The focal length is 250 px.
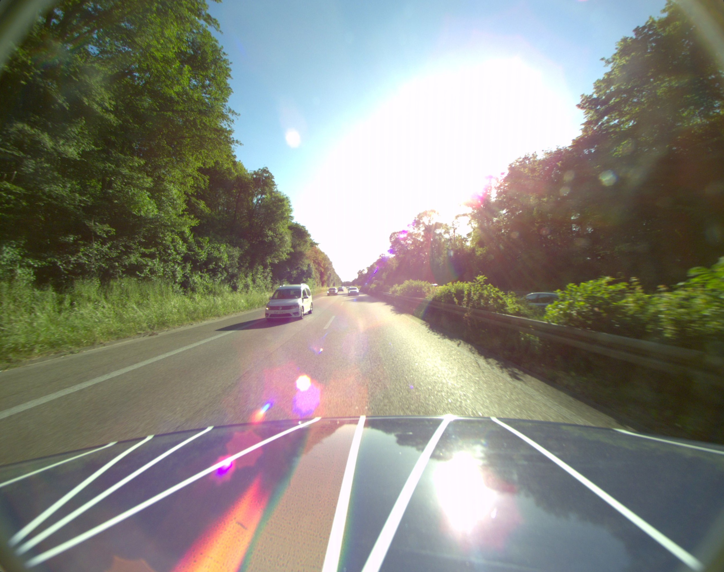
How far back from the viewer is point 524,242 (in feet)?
109

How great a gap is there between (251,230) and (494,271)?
35656mm

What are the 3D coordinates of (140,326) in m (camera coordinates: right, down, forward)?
(-8.47, 1.43, 9.68)

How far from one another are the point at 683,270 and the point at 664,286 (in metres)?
1.34

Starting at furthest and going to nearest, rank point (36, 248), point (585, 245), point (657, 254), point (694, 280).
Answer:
point (585, 245), point (657, 254), point (694, 280), point (36, 248)

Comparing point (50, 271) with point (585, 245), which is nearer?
point (50, 271)

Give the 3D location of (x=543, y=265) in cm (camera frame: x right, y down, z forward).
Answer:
(2046, -269, 2884)

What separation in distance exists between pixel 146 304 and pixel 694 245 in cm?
3093

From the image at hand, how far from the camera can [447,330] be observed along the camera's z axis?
8655 millimetres

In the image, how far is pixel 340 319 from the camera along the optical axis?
13.1 m

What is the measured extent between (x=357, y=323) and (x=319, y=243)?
60.9 m

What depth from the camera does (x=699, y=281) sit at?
1490 centimetres

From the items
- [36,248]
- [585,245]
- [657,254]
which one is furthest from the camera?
[585,245]

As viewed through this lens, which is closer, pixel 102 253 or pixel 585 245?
pixel 102 253

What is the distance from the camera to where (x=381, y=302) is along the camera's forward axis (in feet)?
78.8

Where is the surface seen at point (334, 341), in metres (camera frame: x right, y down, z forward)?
(-0.88, 1.61, 7.70)

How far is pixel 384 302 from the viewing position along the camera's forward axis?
24025 mm

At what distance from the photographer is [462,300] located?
931 centimetres

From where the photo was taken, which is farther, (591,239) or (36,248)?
(591,239)

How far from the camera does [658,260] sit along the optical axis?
679 inches

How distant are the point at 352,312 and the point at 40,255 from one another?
14.5 metres

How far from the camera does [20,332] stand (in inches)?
296

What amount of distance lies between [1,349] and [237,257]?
19.4m
